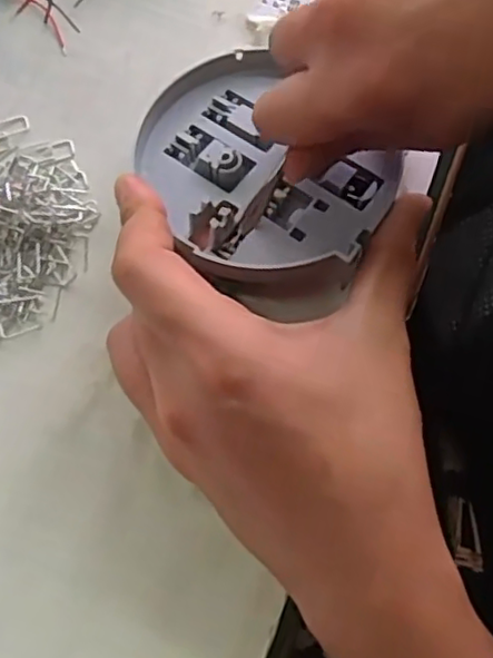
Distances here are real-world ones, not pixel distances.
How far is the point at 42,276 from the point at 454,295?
0.240 m

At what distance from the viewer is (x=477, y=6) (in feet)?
0.607

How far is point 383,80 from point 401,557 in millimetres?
142

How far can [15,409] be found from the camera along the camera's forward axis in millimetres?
283

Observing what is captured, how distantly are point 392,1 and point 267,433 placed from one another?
13.4 centimetres

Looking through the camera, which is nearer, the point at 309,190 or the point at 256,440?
the point at 256,440

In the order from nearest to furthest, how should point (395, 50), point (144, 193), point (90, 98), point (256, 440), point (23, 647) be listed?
point (395, 50) → point (256, 440) → point (144, 193) → point (23, 647) → point (90, 98)

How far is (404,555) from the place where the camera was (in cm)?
21.6

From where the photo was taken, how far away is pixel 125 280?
225 mm

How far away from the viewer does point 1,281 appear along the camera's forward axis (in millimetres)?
286

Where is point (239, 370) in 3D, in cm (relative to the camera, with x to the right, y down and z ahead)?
(-0.2, 1.1, 21.3)

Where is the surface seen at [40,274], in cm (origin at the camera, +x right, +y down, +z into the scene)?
(-8.3, -2.4, 28.8)

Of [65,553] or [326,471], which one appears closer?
[326,471]

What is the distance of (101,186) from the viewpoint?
295 millimetres

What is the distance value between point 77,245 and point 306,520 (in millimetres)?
145

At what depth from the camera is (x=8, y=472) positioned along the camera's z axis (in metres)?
0.281

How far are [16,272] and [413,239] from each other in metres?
0.159

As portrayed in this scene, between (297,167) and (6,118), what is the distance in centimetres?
14.2

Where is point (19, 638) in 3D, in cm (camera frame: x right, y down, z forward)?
(-7.9, 10.5, 27.2)

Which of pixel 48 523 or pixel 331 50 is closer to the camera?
pixel 331 50

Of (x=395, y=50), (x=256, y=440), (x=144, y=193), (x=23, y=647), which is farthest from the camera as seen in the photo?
(x=23, y=647)

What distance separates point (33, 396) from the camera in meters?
0.284

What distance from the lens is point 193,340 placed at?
0.215m
